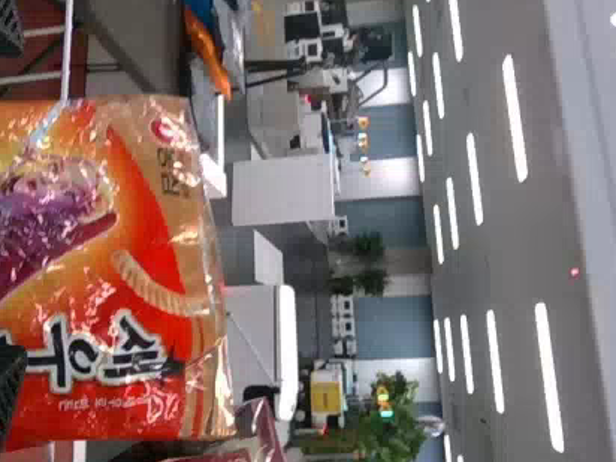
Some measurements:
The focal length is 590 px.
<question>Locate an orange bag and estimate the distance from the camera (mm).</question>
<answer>(56, 247), 240 mm</answer>
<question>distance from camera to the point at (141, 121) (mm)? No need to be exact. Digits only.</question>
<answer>273</answer>
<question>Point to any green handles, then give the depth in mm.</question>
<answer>No green handles in view</answer>
